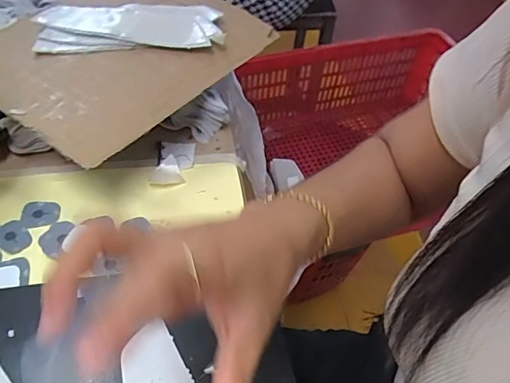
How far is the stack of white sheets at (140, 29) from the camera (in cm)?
53.1
